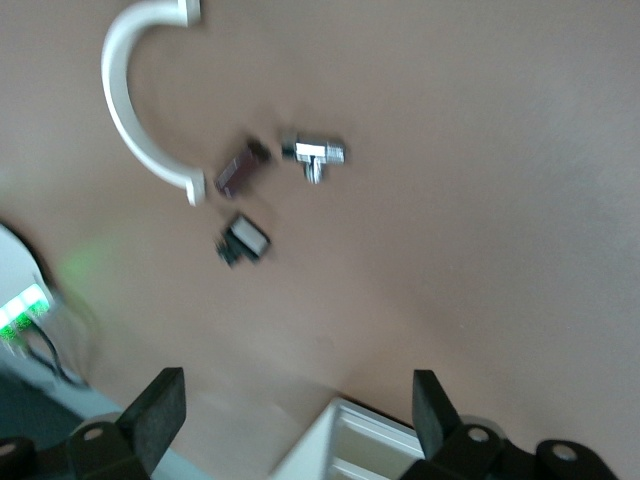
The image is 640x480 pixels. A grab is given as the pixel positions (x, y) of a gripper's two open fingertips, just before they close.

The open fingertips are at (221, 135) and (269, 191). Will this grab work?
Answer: Yes

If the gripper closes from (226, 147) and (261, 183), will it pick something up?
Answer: Yes

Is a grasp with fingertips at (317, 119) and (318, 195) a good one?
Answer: Yes

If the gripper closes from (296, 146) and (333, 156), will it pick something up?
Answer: No

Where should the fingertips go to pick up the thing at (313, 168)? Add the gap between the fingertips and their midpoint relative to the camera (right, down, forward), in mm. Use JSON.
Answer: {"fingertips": [[312, 187], [317, 128]], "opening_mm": 60, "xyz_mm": [-8, -82, 373]}

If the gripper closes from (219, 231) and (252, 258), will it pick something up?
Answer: Yes

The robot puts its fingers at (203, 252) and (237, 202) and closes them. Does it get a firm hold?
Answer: No

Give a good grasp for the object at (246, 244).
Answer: [[220, 210], [264, 262]]

